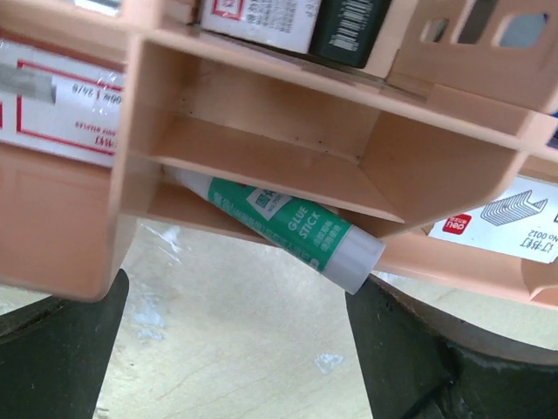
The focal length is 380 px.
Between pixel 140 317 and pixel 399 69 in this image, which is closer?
pixel 399 69

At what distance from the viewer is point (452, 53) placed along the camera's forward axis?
0.11 metres

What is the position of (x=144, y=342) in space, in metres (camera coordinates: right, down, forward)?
(-0.077, 0.076, 0.207)

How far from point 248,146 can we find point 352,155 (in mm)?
50

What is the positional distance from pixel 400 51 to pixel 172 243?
5.04 inches

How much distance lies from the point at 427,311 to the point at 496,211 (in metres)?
0.07

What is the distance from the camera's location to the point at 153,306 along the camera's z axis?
0.20m

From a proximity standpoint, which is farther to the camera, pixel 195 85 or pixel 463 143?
pixel 195 85

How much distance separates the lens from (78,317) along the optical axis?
102 mm

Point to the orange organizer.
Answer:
[10, 210]

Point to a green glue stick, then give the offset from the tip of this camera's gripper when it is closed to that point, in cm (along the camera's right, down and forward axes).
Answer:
(288, 223), offset (2.0, -2.1, -3.1)

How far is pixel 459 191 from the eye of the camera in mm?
97

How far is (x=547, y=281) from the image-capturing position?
0.524 ft

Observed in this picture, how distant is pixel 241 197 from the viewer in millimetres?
120

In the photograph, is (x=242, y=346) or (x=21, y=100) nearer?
(x=21, y=100)

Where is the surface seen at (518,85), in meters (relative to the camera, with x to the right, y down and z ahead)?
(0.050, -0.026, 0.082)

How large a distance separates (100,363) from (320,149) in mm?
115

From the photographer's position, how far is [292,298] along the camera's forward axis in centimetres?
20.3

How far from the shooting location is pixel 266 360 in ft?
0.73
